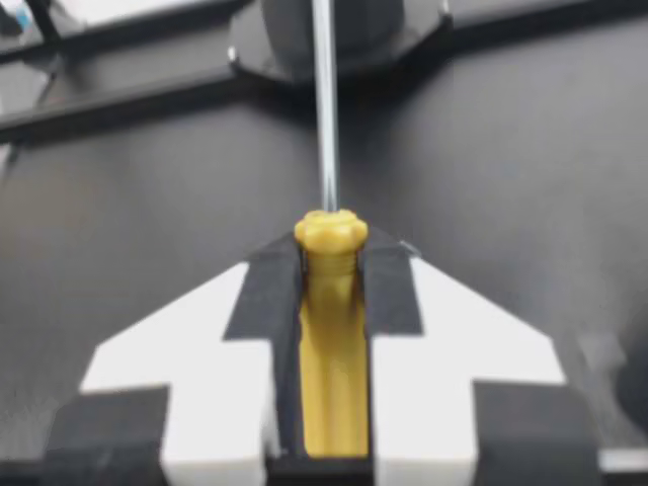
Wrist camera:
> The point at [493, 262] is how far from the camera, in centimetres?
38.1 cm from the camera.
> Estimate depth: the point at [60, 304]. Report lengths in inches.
Roughly 16.8 in from the viewpoint.
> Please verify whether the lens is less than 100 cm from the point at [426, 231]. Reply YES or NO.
YES
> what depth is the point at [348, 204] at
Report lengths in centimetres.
The depth is 44.6 cm.
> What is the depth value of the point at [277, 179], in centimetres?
About 48.3 cm.
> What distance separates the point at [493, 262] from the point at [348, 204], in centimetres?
Roughly 11.2 cm.
